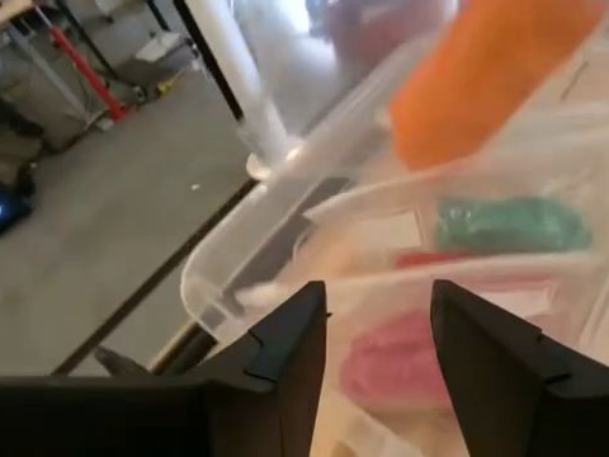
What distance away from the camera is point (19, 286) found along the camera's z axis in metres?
2.033

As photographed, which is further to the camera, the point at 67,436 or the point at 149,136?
the point at 149,136

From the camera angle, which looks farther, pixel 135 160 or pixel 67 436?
pixel 135 160

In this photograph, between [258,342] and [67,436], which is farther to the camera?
[258,342]

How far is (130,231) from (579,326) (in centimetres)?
202.4

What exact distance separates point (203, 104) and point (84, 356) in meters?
1.680

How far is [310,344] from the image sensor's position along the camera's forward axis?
8.0cm

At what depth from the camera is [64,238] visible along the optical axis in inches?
85.69

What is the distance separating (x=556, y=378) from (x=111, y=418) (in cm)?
5.6

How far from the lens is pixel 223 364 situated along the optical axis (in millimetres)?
65

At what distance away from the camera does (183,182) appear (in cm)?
214.7

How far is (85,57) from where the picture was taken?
9.994ft

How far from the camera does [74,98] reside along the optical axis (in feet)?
9.867

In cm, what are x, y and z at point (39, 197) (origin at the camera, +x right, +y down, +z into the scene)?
(-158.1, -18.6, 255.9)

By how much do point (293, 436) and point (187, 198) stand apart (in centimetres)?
205.9

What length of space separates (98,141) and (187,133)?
2.463ft

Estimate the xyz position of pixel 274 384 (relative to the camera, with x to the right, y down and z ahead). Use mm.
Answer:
(-4, 22, 59)

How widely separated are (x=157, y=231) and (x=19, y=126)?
1.784 m

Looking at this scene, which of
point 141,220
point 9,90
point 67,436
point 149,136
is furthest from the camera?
point 9,90

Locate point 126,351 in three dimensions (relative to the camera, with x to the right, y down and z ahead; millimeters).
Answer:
(-651, 450, 1543)

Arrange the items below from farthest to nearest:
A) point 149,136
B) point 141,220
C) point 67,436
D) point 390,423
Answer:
point 149,136 → point 141,220 → point 390,423 → point 67,436

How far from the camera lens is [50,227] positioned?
2289 millimetres

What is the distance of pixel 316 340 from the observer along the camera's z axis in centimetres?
8.7
